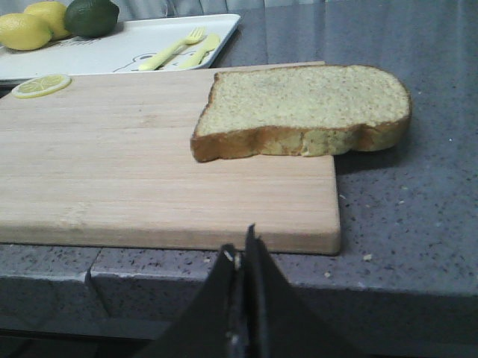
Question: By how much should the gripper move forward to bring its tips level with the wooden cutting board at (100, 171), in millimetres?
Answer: That'd be 129 millimetres.

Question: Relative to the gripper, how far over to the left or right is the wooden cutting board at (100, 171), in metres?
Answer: 0.093 metres left.

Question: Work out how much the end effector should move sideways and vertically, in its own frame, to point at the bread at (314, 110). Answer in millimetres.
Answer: The gripper should go 48 millimetres right and 23 millimetres up.

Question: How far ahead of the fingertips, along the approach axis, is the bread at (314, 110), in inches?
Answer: I'd say 5.7 inches.

